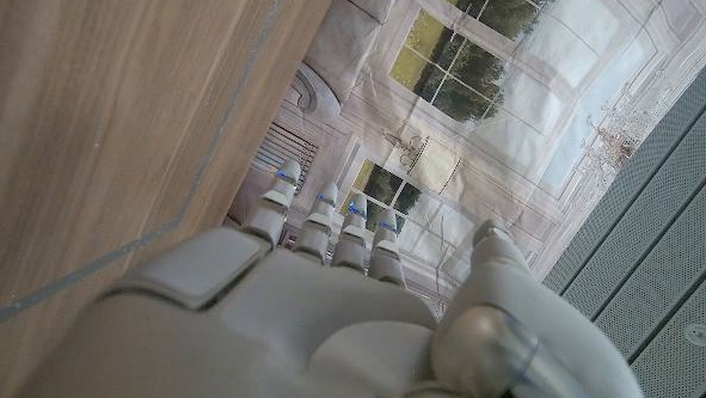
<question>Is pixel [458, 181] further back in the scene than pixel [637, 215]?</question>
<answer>no</answer>
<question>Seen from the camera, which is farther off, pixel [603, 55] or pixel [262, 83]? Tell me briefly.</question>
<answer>Pixel [603, 55], by depth.</answer>
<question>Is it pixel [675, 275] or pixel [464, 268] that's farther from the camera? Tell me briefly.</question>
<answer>Pixel [675, 275] is farther.</answer>
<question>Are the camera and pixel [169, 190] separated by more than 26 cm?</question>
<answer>yes</answer>
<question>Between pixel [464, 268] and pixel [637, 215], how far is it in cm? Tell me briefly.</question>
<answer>I'd say 117 cm.</answer>
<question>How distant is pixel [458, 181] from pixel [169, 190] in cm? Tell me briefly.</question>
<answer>Close to 64 cm.</answer>
